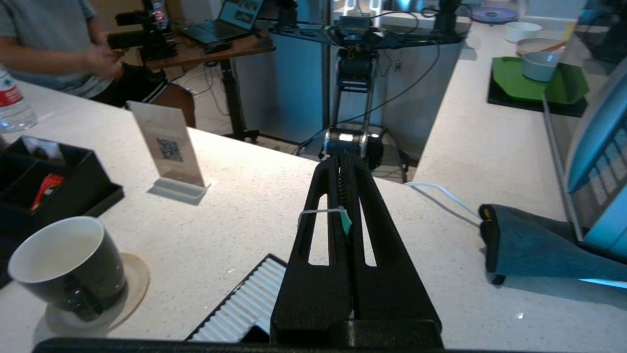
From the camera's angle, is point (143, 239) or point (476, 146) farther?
point (476, 146)

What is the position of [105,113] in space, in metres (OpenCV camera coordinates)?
(-0.522, -0.157, 0.778)

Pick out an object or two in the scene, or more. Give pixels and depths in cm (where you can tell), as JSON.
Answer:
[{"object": "dark cloth", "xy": [539, 249], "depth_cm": 38.1}, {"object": "black cup", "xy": [64, 264]}]

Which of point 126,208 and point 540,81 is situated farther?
point 540,81

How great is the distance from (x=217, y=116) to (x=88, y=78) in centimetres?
127.7

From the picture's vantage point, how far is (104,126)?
72.8cm

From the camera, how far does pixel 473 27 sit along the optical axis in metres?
1.228

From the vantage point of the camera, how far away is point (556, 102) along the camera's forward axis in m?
0.628

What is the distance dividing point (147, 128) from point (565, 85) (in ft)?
2.509

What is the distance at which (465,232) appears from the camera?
461 millimetres

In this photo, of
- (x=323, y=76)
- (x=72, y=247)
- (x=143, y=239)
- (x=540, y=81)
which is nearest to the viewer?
(x=72, y=247)

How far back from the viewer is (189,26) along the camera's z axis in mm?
1481

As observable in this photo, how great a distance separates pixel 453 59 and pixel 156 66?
1.183 meters

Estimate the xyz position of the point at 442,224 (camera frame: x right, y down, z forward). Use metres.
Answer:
(0.188, 0.070, 0.472)

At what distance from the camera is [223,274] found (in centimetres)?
42.2

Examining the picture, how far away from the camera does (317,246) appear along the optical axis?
460 mm

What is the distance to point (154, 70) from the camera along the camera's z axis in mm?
1348

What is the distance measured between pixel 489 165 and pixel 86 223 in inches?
24.86
